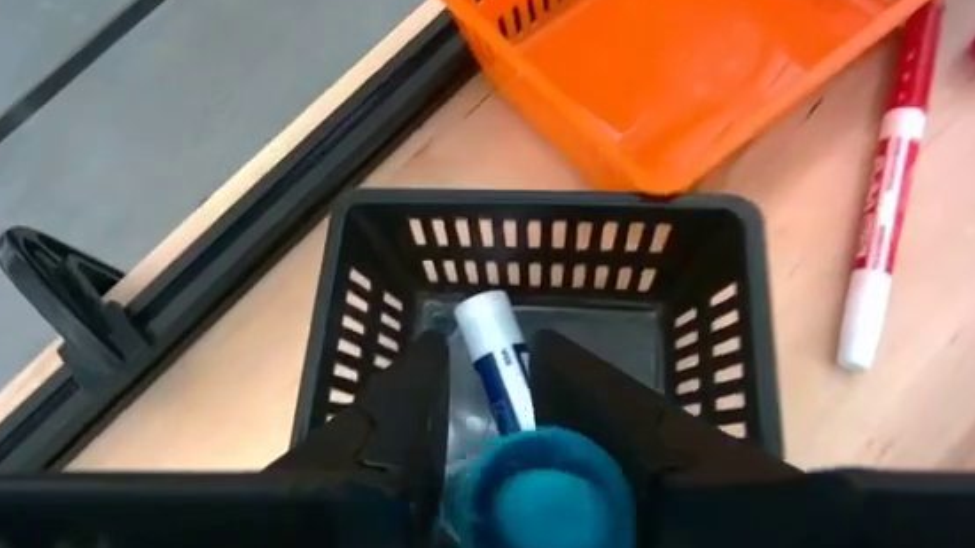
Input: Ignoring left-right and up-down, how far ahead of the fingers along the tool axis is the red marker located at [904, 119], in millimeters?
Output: Depth-wise, along the approach, the red marker located at [904, 119] lies in front of the fingers by 95mm.
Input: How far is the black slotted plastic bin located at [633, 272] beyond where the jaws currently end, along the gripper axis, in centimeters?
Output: The approach depth from the fingertips to the black slotted plastic bin located at [633, 272] is about 6.2cm.
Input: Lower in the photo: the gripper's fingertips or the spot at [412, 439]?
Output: The spot at [412, 439] is lower in the photo.
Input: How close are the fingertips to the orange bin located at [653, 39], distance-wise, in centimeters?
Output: Measured at the fingertips, my distance to the orange bin located at [653, 39] is 16.9cm.
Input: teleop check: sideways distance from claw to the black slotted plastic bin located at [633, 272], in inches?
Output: The left/right displacement of the black slotted plastic bin located at [633, 272] relative to the tool tip is 1.8in right.
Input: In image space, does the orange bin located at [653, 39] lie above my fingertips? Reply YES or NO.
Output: YES.
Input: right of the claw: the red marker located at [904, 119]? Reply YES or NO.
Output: YES
